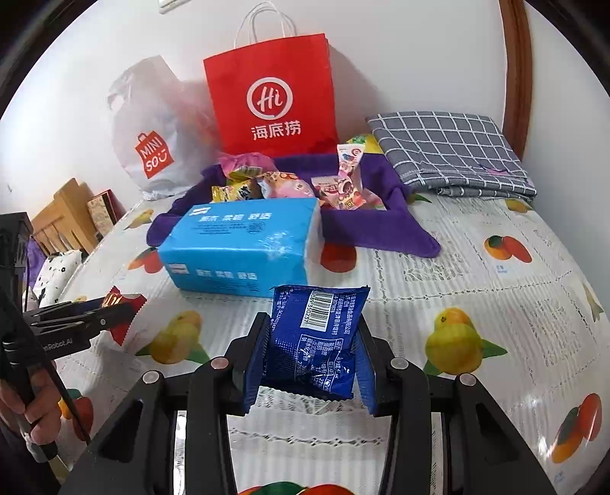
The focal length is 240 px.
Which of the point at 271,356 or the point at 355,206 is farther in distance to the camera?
the point at 355,206

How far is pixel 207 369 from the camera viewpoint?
0.233 feet

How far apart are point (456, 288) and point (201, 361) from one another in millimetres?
240

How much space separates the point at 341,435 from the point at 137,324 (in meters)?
0.227

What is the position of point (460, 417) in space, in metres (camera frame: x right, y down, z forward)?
(0.047, 0.049, 0.049)

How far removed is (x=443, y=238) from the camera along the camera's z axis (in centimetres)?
24.8

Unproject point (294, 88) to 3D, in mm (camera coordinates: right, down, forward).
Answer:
(-27, -297, 330)

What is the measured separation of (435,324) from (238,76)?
469 millimetres

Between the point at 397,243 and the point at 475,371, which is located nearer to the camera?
the point at 475,371

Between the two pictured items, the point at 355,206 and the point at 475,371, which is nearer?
the point at 475,371

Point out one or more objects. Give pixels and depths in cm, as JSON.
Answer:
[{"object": "folded grey checked cloth", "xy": [450, 152], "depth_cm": 36.1}, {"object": "blue snack packet", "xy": [315, 339], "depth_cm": 10.2}]

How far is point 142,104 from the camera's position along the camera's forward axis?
0.946 ft

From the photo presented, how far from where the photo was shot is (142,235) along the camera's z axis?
1.122ft

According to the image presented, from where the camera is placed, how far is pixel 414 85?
0.376 m

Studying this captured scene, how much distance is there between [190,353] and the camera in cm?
17.4

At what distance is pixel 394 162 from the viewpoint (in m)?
0.340

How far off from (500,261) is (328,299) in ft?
0.771

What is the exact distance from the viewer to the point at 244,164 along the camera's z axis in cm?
29.4
